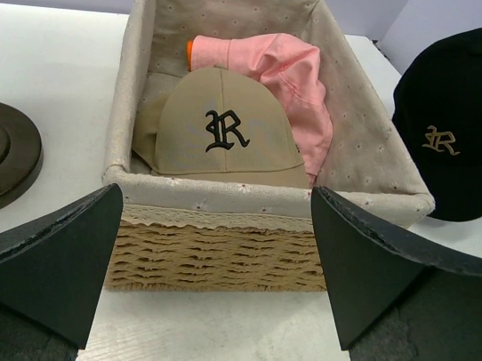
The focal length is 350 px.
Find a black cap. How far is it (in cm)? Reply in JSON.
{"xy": [455, 93], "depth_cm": 41.9}
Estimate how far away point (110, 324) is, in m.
0.318
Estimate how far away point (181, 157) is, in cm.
34.7
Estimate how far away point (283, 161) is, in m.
0.368
